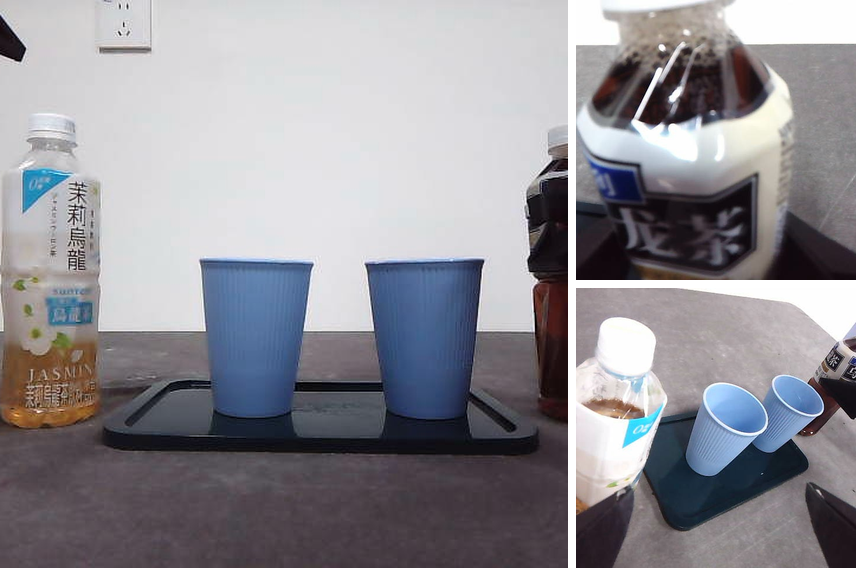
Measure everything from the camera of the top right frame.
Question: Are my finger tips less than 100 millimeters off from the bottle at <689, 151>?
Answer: yep

